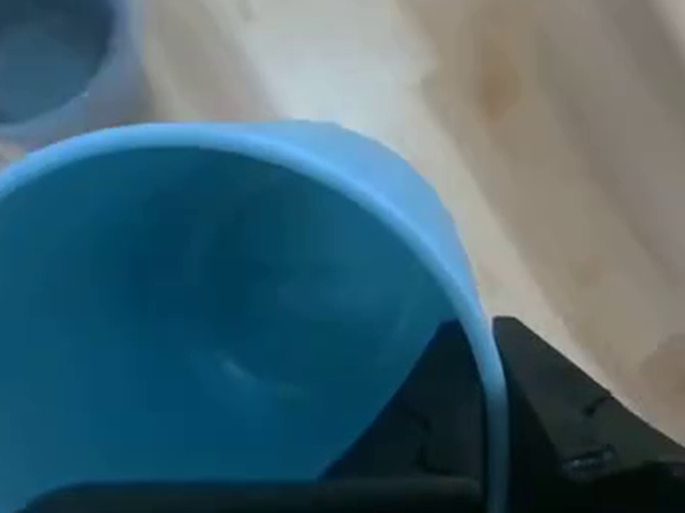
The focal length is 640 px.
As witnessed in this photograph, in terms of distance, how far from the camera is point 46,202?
0.10 metres

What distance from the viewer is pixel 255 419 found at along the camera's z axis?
0.494 feet

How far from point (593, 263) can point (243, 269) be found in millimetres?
274

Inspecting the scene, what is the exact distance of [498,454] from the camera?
0.08 m

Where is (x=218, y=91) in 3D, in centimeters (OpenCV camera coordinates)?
(-6.4, -8.6, 34.0)

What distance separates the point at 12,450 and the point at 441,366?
0.241 ft

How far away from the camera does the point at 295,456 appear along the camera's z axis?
5.63 inches

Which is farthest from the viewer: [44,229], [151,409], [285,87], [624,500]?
[285,87]

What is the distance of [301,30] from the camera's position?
0.35 meters

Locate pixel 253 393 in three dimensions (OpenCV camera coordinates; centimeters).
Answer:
(-2.0, 3.2, 15.5)

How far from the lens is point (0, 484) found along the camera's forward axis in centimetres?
10.7

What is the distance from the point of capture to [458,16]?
1.182 ft

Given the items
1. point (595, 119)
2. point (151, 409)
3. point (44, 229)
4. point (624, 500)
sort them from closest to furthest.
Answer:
1. point (624, 500)
2. point (44, 229)
3. point (151, 409)
4. point (595, 119)

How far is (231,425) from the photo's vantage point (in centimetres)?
14.7

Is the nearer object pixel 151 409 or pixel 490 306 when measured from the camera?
pixel 151 409

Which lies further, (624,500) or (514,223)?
(514,223)

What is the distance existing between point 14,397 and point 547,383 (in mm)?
88

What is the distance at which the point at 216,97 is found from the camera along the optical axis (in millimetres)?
340

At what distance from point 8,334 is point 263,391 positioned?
0.06 metres

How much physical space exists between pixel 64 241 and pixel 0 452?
0.04 m

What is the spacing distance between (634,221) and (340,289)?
0.28m

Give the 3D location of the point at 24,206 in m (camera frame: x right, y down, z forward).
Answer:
(-0.046, -0.007, 0.098)

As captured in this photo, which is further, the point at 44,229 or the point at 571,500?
the point at 44,229
